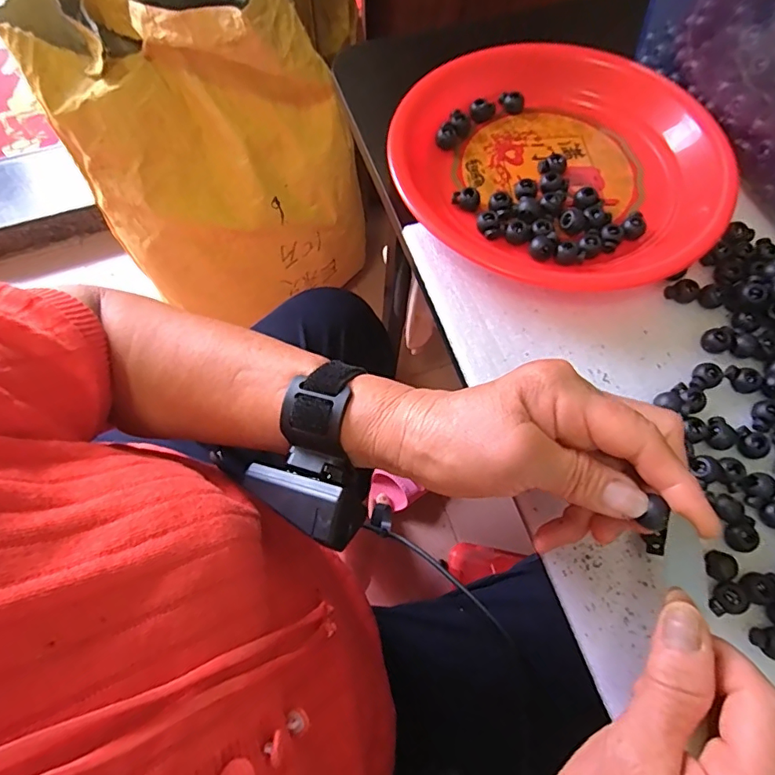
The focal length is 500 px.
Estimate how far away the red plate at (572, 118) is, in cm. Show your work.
Edges: (389, 170), (738, 170)
Physical size ≈ 24.6 cm
Size in the image = 738 - 389 = 349 px
Distance = focal length · physical size / size in the image = 500 · 24.6 / 349 = 35.2 cm
